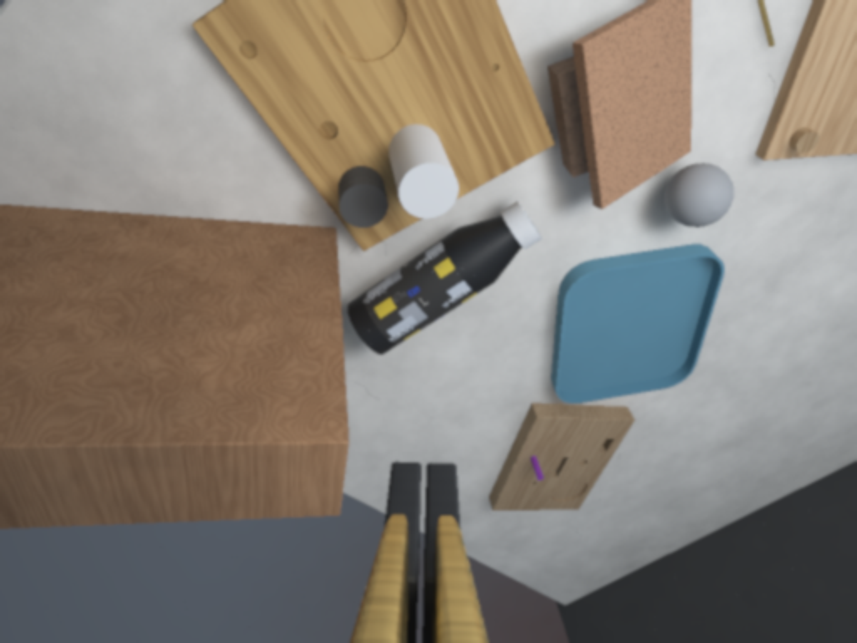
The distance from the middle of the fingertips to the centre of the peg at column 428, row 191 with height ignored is 61 millimeters.
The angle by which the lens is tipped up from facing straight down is 40 degrees.
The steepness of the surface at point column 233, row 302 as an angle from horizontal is 90 degrees.
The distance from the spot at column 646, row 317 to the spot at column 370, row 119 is 285 millimeters.
